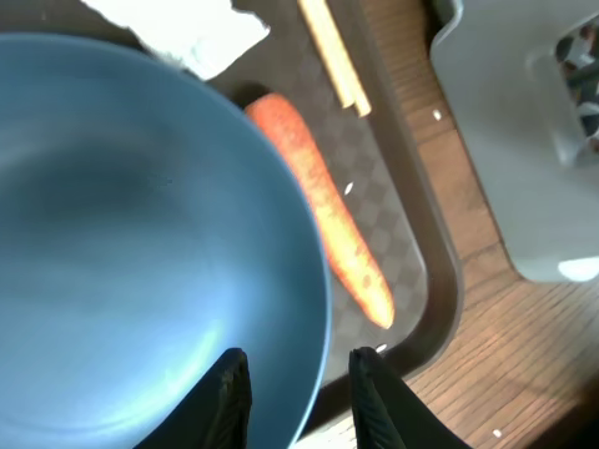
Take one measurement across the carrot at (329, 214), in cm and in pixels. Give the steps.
True size ≈ 13.6 cm
Opposite edges: (264, 96), (390, 326)
Size in pixels = √((390 − 264)² + (326 − 96)²) = 262 px
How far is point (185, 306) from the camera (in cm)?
19.6
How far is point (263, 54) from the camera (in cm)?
22.0
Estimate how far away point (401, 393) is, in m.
0.069
